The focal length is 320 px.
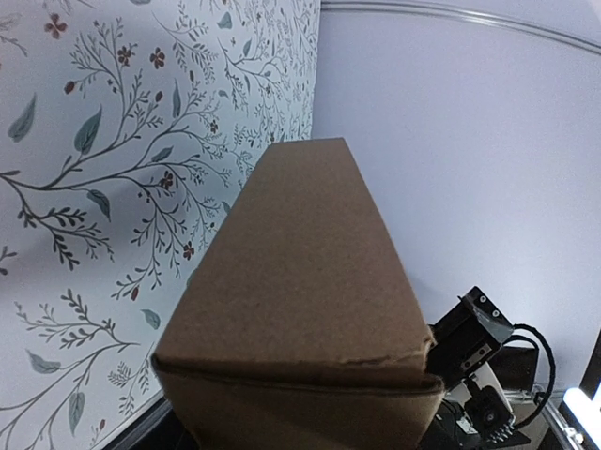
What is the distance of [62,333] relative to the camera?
14.4 centimetres

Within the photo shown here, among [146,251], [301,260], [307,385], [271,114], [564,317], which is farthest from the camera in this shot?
[564,317]

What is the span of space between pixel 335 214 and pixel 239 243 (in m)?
0.03

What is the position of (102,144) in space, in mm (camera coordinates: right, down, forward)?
(-119, -46, 168)

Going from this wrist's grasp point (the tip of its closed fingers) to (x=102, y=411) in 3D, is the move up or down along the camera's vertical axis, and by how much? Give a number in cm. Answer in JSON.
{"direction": "down", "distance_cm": 8.3}

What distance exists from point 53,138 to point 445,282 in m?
0.80

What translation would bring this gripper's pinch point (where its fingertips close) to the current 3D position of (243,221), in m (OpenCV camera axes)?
(-0.018, -0.052, 0.009)

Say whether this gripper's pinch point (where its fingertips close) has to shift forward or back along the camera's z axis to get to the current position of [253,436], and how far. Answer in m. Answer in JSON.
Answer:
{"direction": "back", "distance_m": 0.036}

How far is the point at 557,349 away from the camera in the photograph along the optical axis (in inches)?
25.80

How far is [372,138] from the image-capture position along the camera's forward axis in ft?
2.45

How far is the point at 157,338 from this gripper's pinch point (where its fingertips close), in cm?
19.5

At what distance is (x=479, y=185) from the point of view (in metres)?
0.69

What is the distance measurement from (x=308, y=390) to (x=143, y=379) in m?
0.24

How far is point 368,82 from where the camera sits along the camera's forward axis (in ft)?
2.42

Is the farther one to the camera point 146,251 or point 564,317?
point 564,317

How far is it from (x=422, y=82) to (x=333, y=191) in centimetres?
74.0

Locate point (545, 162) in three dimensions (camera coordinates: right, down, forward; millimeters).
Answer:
(635, -148, 644)

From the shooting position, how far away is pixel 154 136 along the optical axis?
0.709ft

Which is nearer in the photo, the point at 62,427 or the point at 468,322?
the point at 62,427

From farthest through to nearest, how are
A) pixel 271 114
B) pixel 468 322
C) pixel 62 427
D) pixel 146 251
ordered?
1. pixel 271 114
2. pixel 468 322
3. pixel 146 251
4. pixel 62 427

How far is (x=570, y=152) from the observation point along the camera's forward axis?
0.62m

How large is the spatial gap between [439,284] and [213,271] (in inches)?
30.21

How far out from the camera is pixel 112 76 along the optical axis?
6.43 inches

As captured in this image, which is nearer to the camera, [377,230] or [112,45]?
[377,230]

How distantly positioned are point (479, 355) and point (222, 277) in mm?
307

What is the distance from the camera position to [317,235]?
88mm

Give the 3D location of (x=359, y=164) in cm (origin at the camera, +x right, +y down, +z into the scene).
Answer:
(14.9, -13.6, 75.9)
